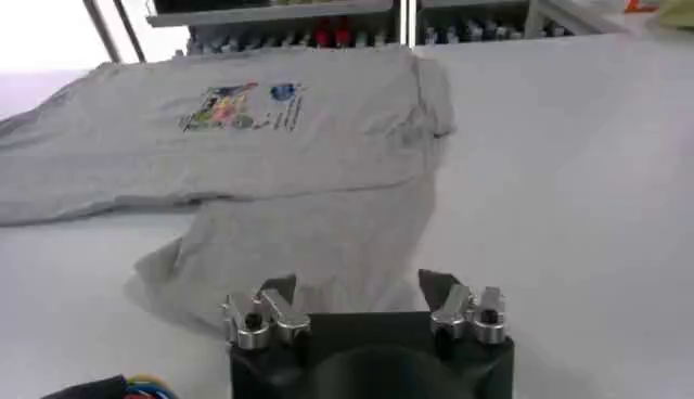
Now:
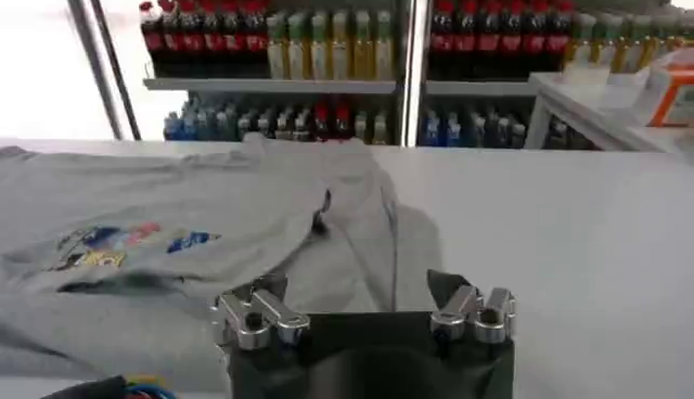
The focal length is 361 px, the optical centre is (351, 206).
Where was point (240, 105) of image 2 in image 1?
[242, 37]
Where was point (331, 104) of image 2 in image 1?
[330, 29]
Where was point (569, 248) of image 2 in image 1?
[524, 105]
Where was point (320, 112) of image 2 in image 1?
[321, 36]
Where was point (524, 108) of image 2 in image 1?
[521, 17]
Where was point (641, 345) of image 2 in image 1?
[559, 154]
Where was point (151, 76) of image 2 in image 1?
[152, 12]
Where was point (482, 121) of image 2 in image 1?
[479, 32]
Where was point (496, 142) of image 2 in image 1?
hidden
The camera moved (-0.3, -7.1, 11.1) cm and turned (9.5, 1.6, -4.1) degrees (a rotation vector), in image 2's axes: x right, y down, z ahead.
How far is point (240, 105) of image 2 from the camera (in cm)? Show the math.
Same point in image 1: (242, 37)
Lens distortion: small
Without the rotation = (242, 37) rotated by (-9.5, -1.6, 4.1) degrees = (248, 97)
Shift in x = 248 − 240 = 8 px, too small to triangulate
Depth ≈ 143.2 cm
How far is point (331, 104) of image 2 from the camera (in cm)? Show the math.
Same point in image 1: (330, 29)
Lens distortion: small
Without the rotation = (330, 29) rotated by (-9.5, -1.6, 4.1) degrees = (331, 97)
Shift in y = 97 − 104 = -7 px, too small to triangulate
Depth ≈ 136.2 cm
